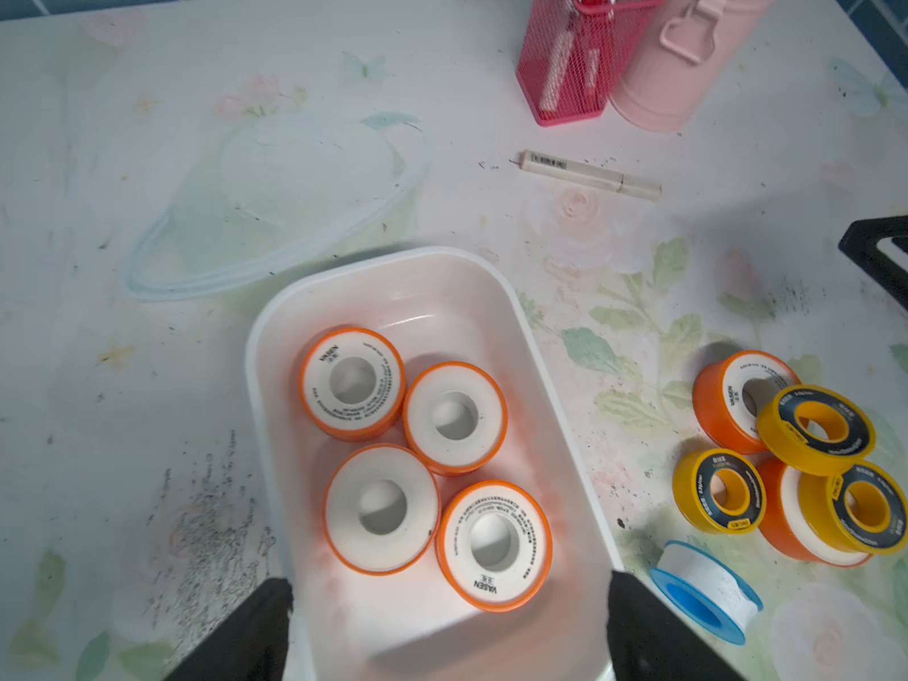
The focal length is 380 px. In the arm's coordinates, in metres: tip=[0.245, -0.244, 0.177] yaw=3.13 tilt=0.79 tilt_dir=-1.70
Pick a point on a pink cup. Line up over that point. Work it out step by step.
Pink cup: pixel (699, 32)
Where the gripper would land: (419, 530)
Offset right in the image ≈ 0.205 m
Offset up in the image ≈ 0.334 m
Image right, in the arm's axes = (cos(yaw), sin(yaw)) = (cos(3.13), sin(3.13)) = (-1.000, 0.012)
Image up, in the arm's axes = (-sin(yaw), cos(yaw)) = (-0.012, -1.000)
Move = offset right · image right + offset up · image up = 0.205 · (-1.000, 0.012) + 0.334 · (-0.012, -1.000) = (-0.209, -0.332) m
Target = tip + move = (0.245, -0.244) + (-0.209, -0.332) = (0.036, -0.576) m
Distance to move = √((-0.209)² + (-0.332)²) = 0.392 m
Already lined up (within 0.02 m)? 0.392 ≥ 0.02, so no
